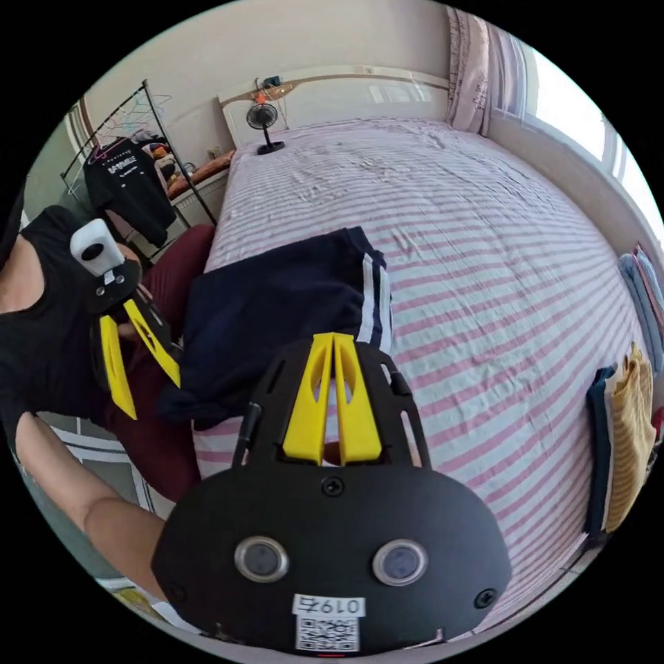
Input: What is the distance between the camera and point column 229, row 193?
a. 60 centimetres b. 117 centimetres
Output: a
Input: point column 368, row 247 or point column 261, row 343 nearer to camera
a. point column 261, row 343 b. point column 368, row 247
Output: a
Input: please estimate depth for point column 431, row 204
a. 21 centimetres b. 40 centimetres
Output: b
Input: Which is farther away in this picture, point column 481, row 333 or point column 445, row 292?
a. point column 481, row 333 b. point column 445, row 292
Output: b
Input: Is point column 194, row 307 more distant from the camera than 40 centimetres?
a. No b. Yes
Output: a
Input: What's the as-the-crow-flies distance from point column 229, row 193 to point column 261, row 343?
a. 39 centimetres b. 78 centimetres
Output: b
